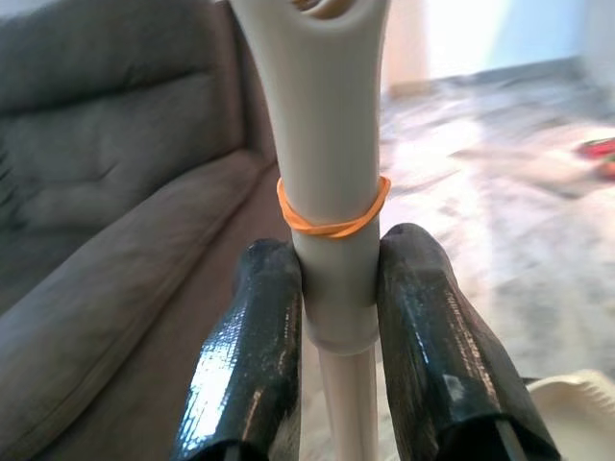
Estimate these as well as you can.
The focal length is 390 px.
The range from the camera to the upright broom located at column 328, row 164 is 7.1 cm.
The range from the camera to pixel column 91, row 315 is 49.0 cm.
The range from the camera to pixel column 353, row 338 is 10.2 cm.
